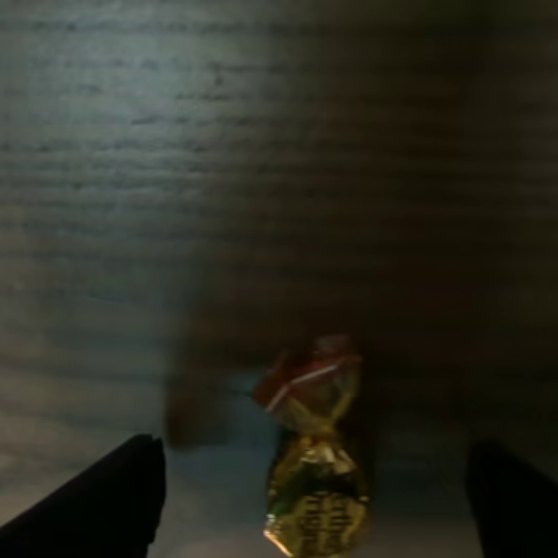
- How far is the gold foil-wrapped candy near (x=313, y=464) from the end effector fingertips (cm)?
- 0.8 centimetres
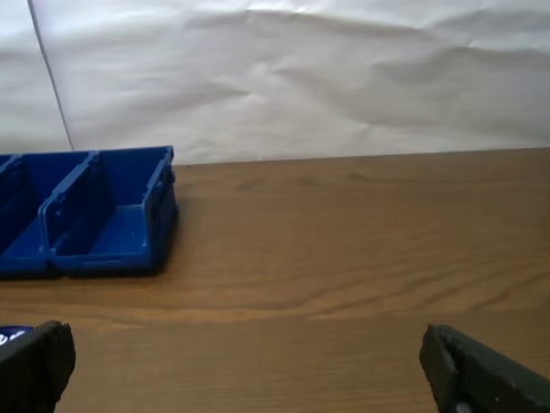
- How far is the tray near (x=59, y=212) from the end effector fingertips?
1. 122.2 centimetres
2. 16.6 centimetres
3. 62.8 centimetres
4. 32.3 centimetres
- 4. 32.3 centimetres
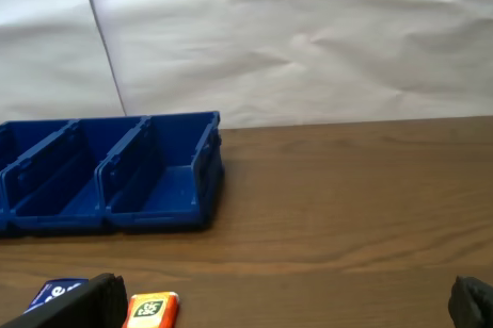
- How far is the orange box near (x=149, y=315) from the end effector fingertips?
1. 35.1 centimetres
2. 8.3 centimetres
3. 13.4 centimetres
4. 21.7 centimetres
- 4. 21.7 centimetres
